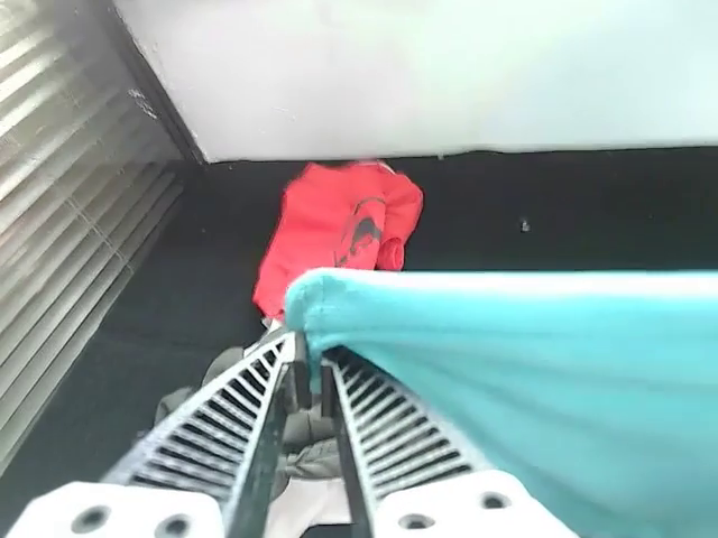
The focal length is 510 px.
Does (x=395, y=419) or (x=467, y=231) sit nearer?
(x=395, y=419)

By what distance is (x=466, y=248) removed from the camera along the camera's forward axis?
0.553 meters

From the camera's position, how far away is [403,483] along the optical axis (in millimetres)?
79

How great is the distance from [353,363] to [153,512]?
0.055 meters

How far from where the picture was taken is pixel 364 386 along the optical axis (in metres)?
0.105

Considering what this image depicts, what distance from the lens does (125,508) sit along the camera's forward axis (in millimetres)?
70

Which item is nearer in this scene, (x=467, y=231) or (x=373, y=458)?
(x=373, y=458)

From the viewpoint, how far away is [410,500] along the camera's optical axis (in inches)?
2.88

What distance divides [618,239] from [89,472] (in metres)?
0.548

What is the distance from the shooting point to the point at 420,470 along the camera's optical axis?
0.082 meters

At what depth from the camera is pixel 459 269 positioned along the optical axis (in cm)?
53.4

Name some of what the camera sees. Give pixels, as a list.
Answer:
- teal shirt [539, 359]
- red shirt [338, 230]

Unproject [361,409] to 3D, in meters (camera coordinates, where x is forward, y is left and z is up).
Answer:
(0.098, -0.003, -0.028)

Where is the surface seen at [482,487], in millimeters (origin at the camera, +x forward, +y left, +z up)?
(76, -20, -33)

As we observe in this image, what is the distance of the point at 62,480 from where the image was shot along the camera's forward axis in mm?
465

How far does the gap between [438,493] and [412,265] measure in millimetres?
486

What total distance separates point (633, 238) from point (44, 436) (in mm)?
613
